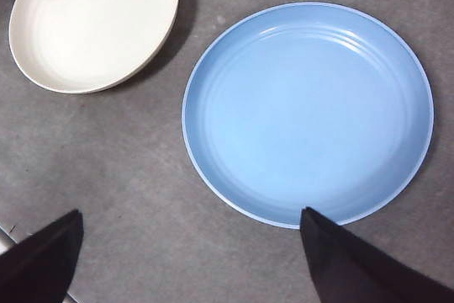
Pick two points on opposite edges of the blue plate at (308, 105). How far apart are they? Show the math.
Actual size ≈ 19.8 cm
Edges: (182, 115), (432, 115)
Size in the image = 432 - 182 = 250 px
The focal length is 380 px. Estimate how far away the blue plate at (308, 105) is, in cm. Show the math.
Distance from the camera = focal length * actual size / size in the image = 380 * 19.8 / 250 = 30.1 cm
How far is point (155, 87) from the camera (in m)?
0.386
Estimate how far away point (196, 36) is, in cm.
39.2
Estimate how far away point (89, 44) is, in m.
0.419
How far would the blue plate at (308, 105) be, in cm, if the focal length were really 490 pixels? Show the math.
Distance from the camera = focal length * actual size / size in the image = 490 * 19.8 / 250 = 38.8 cm
